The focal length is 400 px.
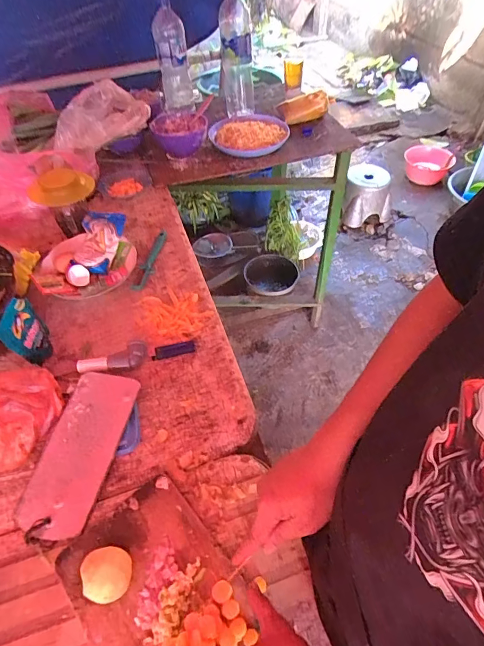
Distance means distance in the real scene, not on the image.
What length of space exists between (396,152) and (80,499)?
8.542 feet

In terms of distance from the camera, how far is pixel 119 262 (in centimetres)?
81.4

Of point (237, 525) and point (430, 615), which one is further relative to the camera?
point (237, 525)

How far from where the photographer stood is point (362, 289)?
73.73 inches

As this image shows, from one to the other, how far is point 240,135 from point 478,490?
106.0cm

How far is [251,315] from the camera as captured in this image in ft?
5.77

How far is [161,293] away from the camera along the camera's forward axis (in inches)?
30.26

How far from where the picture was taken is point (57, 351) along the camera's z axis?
70.3 centimetres

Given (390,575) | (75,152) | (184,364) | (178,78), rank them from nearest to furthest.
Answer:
(390,575) < (184,364) < (75,152) < (178,78)

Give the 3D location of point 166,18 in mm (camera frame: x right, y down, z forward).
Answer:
(-188, -759, 1014)

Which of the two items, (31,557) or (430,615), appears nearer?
(430,615)

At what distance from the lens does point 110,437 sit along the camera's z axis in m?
0.59

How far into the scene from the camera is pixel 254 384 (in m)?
1.56

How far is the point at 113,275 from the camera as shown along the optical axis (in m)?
0.77

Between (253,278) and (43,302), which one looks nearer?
(43,302)

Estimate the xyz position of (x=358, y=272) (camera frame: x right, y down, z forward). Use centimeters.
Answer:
(55.8, -24.0, 193.0)

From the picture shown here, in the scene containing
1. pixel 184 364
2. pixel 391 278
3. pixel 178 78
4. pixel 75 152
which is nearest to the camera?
pixel 184 364

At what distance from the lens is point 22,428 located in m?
0.57

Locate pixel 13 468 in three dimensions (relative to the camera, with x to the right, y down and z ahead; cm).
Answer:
(-32.6, 20.7, 57.3)

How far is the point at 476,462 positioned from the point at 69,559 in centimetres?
48.2

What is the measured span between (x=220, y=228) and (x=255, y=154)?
3.665 feet

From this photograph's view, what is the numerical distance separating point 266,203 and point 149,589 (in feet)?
6.79

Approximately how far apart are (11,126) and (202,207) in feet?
3.74
